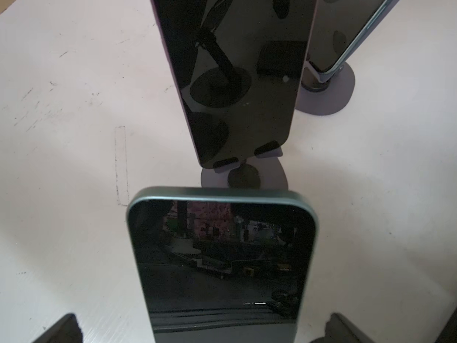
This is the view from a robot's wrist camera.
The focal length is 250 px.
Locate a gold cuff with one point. no gold cuff in this image
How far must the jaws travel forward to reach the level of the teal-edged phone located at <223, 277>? 1.5 cm
